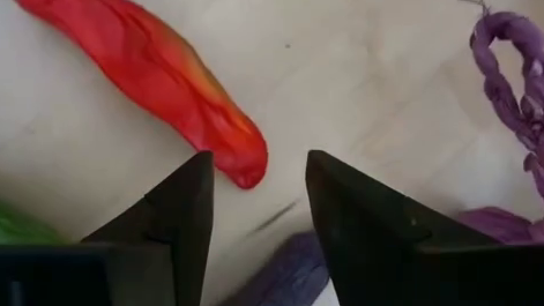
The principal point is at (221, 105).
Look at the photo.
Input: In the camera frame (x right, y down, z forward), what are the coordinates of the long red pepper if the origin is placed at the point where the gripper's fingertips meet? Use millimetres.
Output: (-41, -37, 32)
